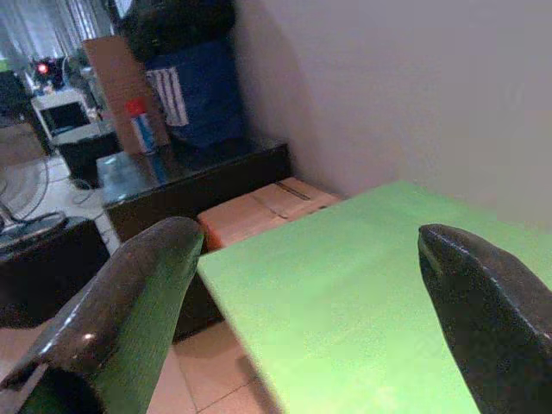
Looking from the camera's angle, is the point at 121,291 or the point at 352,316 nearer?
the point at 121,291

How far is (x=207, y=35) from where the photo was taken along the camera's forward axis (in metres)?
1.014

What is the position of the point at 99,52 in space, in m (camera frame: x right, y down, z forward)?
(-0.526, -0.457, 1.020)

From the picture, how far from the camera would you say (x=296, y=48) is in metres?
0.825

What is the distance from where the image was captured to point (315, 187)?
0.971 meters

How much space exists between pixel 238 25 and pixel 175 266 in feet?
3.547

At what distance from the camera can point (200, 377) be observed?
38.10 inches

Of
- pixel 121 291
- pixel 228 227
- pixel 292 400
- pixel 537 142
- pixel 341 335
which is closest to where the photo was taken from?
pixel 121 291

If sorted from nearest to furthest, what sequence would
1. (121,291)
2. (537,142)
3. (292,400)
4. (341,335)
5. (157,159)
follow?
(121,291) < (292,400) < (341,335) < (537,142) < (157,159)

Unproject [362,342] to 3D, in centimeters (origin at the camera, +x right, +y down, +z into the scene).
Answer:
(9.0, 14.6, 38.2)

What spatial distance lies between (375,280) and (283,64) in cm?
63.7

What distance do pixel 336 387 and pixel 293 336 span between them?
0.252 feet

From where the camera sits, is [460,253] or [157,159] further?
[157,159]

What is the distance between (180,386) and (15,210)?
0.880 metres

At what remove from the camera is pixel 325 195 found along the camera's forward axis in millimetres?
900

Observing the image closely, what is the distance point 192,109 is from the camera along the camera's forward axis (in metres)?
1.058

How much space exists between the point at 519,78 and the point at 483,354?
50.7 cm

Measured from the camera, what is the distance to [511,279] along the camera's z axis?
0.228 feet

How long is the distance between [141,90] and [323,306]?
3.124ft

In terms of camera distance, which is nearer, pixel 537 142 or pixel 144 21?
pixel 537 142

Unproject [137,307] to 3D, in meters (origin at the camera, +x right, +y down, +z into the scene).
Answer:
(-0.026, 0.018, 0.065)

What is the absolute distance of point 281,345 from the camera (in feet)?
1.281

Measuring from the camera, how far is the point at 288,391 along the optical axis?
34.1 cm
